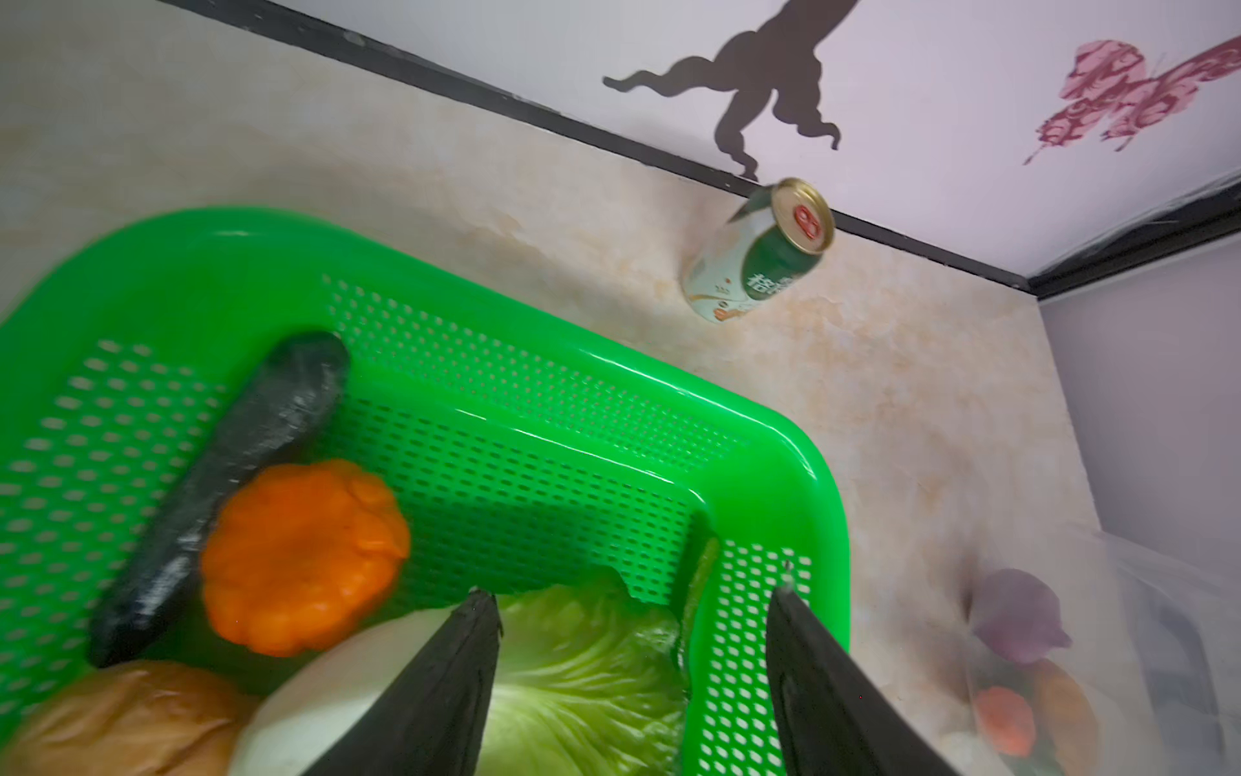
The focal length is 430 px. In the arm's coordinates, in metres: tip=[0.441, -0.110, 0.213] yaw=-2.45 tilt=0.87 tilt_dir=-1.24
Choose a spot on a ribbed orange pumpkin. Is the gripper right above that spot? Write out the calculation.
Ribbed orange pumpkin: pixel (302, 558)
Going straight down, the gripper lands at: (500, 561)
Error right in the image ~ -0.090 m
Error up in the image ~ 0.007 m
Image right, in the arm's axes = (cos(yaw), sin(yaw)) = (cos(-2.45), sin(-2.45)) = (-0.770, -0.638)
Image up, in the arm's axes = (-sin(yaw), cos(yaw)) = (0.638, -0.770)
Move = error right * image right + error up * image up = -0.090 * (-0.770, -0.638) + 0.007 * (0.638, -0.770) = (0.074, 0.052) m
Goal = tip + move = (0.441, -0.110) + (0.074, 0.052) = (0.515, -0.058) m
Length of the move = sqrt(0.074**2 + 0.052**2) = 0.090 m
Lined up (within 0.02 m)? 0.090 >= 0.02, so no
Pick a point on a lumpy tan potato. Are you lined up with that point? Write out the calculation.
Lumpy tan potato: pixel (128, 718)
Going straight down, the gripper lands at: (500, 561)
Error right in the image ~ -0.136 m
Error up in the image ~ -0.043 m
Image right, in the arm's axes = (cos(yaw), sin(yaw)) = (cos(-2.45), sin(-2.45)) = (-0.770, -0.638)
Image up, in the arm's axes = (-sin(yaw), cos(yaw)) = (0.638, -0.770)
Move = error right * image right + error up * image up = -0.136 * (-0.770, -0.638) + (-0.043) * (0.638, -0.770) = (0.077, 0.120) m
Goal = tip + move = (0.441, -0.110) + (0.077, 0.120) = (0.518, 0.010) m
Length of the move = sqrt(0.077**2 + 0.120**2) = 0.143 m
Lined up (within 0.02 m)? 0.143 >= 0.02, so no
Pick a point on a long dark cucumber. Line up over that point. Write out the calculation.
Long dark cucumber: pixel (222, 484)
Going straight down, the gripper lands at: (500, 561)
Error right in the image ~ -0.133 m
Error up in the image ~ 0.037 m
Image right, in the arm's axes = (cos(yaw), sin(yaw)) = (cos(-2.45), sin(-2.45)) = (-0.770, -0.638)
Image up, in the arm's axes = (-sin(yaw), cos(yaw)) = (0.638, -0.770)
Move = error right * image right + error up * image up = -0.133 * (-0.770, -0.638) + 0.037 * (0.638, -0.770) = (0.126, 0.056) m
Goal = tip + move = (0.441, -0.110) + (0.126, 0.056) = (0.567, -0.054) m
Length of the move = sqrt(0.126**2 + 0.056**2) = 0.138 m
Lined up to begin with (within 0.02 m)? 0.138 >= 0.02, so no
